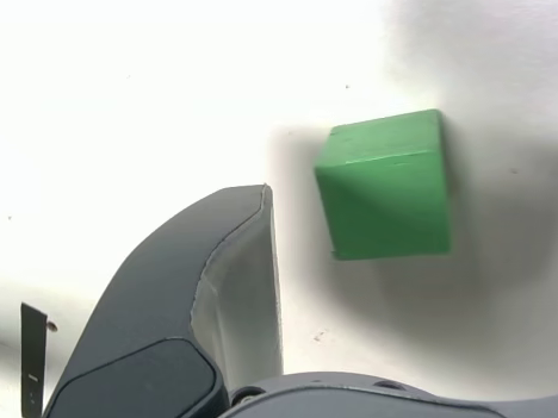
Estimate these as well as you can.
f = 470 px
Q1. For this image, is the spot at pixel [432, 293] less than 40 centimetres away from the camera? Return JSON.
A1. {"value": true}

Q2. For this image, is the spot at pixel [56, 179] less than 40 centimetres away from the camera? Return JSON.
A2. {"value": true}

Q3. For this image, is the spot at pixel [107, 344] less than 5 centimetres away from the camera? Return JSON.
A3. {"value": false}

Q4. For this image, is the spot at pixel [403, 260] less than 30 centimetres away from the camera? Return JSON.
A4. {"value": true}

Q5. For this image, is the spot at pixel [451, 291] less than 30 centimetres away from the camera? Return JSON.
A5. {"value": true}

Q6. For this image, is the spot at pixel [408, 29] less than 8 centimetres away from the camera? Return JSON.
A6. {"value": false}

